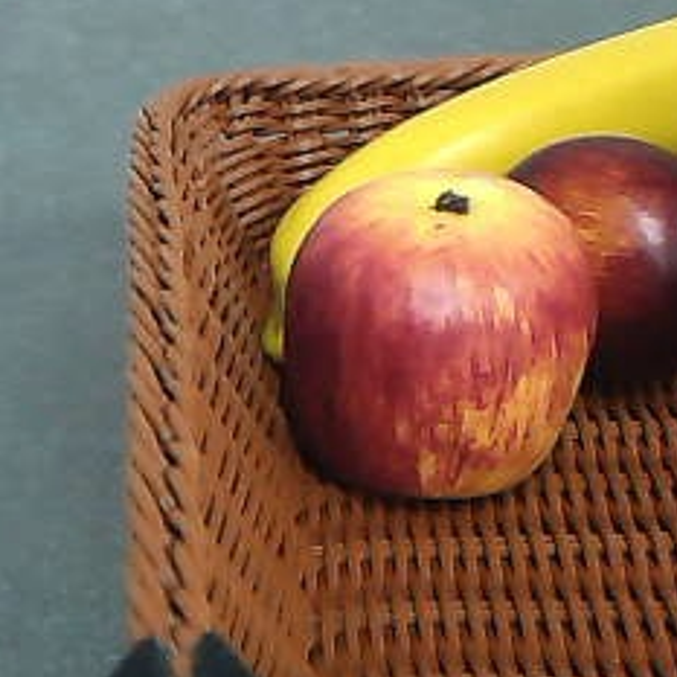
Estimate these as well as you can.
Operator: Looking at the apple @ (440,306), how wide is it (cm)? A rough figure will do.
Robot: Maybe 7 centimetres.
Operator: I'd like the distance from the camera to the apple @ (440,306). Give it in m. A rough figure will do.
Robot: 0.28 metres or so.
